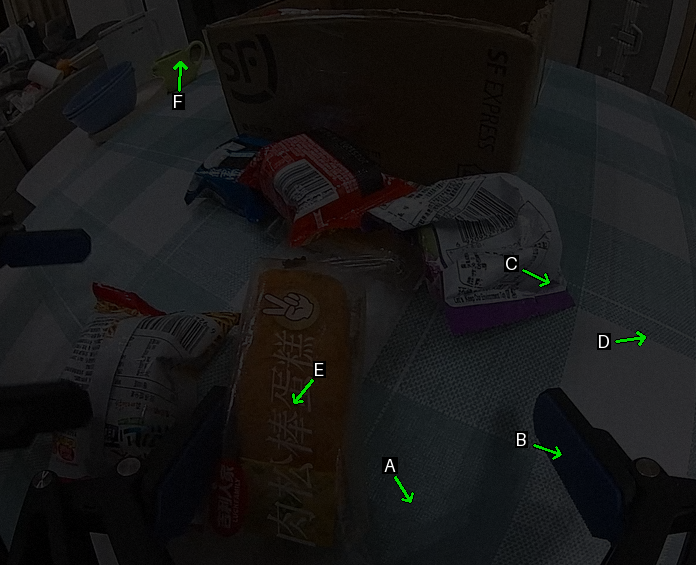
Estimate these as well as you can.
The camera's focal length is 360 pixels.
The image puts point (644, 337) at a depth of 12.8 cm.
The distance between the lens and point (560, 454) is 8.0 cm.
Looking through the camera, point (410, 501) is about 10.7 cm away.
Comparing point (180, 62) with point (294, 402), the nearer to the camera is point (294, 402).
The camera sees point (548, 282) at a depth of 12.1 cm.
